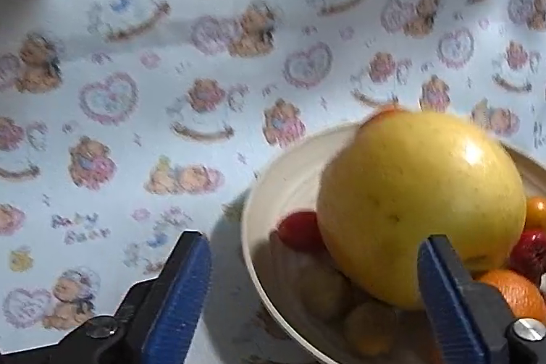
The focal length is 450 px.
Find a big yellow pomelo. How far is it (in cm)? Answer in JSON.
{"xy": [415, 177], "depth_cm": 15.5}
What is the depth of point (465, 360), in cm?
7.2
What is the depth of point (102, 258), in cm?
21.3
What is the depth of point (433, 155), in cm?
15.7
